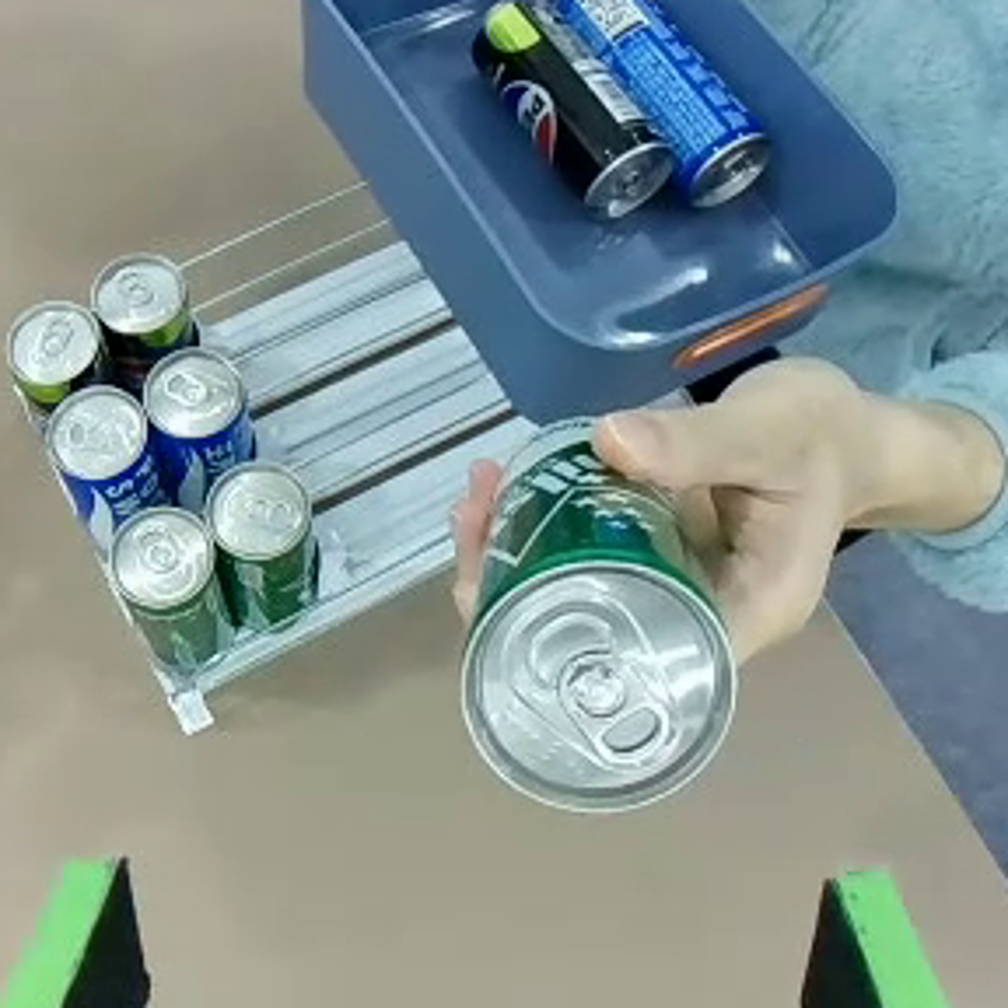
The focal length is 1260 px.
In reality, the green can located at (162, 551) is 48 mm wide.
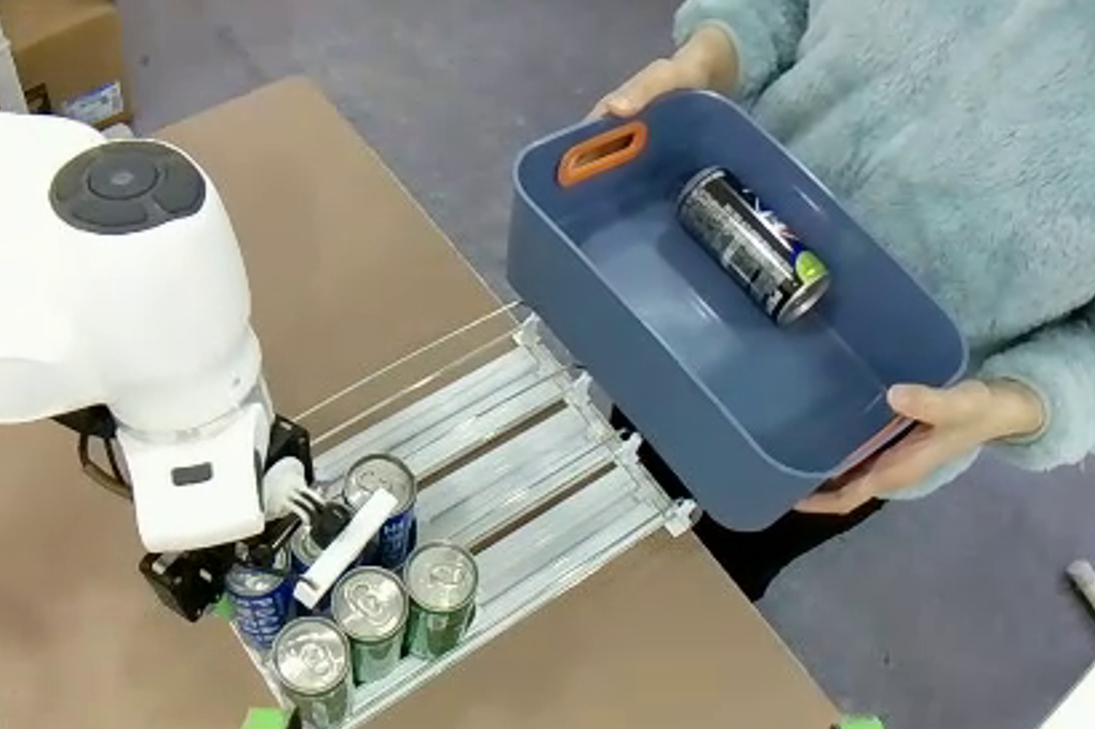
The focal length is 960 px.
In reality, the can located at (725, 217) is 54 mm wide.
